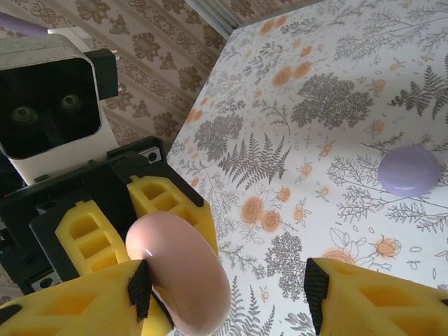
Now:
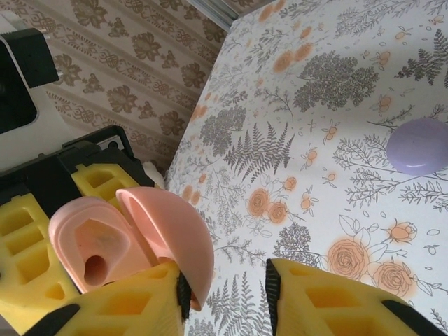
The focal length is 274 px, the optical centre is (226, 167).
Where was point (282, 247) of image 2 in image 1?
[273, 254]
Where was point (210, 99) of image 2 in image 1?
[206, 104]
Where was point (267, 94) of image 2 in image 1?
[265, 106]
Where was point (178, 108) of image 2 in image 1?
[172, 109]
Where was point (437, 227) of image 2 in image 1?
[419, 245]
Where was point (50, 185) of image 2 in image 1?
moved
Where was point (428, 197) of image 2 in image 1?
[412, 217]
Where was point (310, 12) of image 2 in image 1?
[311, 32]
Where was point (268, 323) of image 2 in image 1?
[257, 326]
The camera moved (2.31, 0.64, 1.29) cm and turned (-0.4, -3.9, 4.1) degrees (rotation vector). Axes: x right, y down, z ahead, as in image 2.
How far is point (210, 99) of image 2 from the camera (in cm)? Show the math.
In image 1: (206, 104)
Lens distortion: small
Corrected for the turn = (206, 104) rotated by (0.4, 3.9, -4.1) degrees = (220, 103)
Parallax in x = 220 − 210 = 10 px
Pixels from centre = 220 − 226 = -6 px
Depth = (focal length × move right − pixels from centre × move ahead) ÷ parallax = (274 × 2.31 − (-6) × 1.29) ÷ 10 = (632.94 − (-7.74)) ÷ 10 = 640.68 ÷ 10 = 64.1 cm
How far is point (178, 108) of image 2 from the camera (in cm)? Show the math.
In image 1: (172, 109)
Lens distortion: small
Corrected for the turn = (172, 109) rotated by (0.4, 3.9, -4.1) degrees = (187, 111)
Parallax in x = 187 − 178 = 9 px, too small to triangulate
Depth ≈ 73.4 cm
